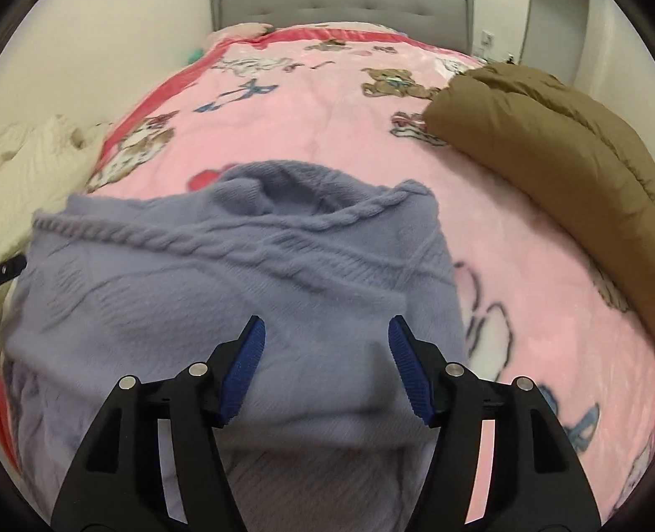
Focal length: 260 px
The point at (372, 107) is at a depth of thirty-eight centimetres.
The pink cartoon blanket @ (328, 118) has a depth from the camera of thirty-six centimetres.
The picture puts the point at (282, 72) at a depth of fifty-two centimetres.
